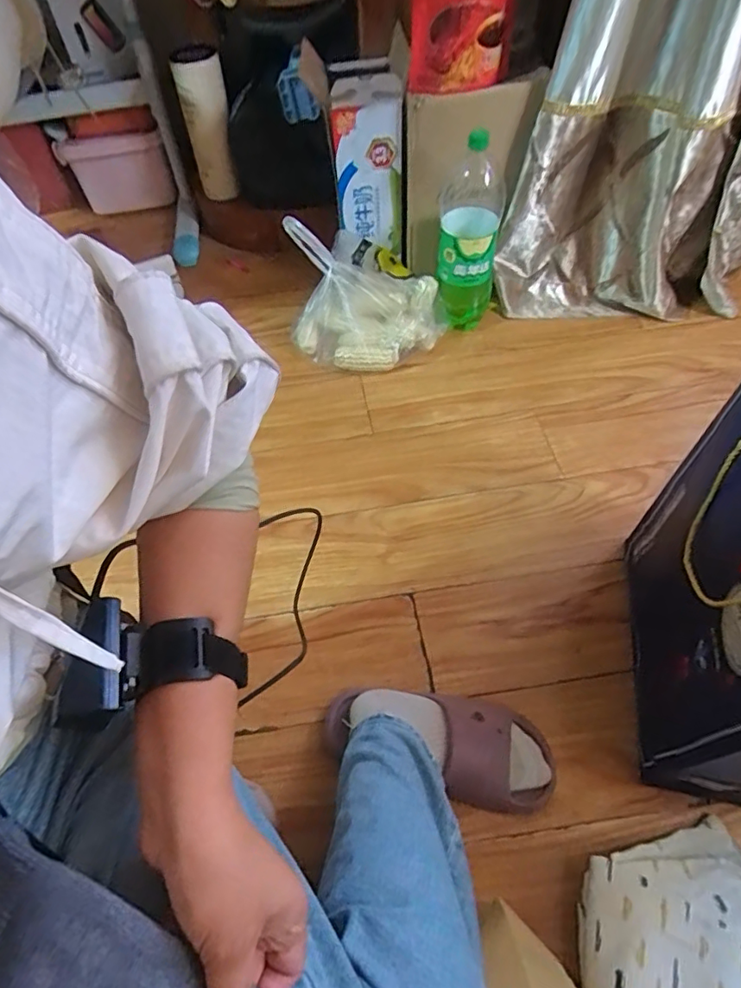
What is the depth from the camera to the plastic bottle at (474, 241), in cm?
97.9
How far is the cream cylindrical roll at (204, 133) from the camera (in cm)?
119.9
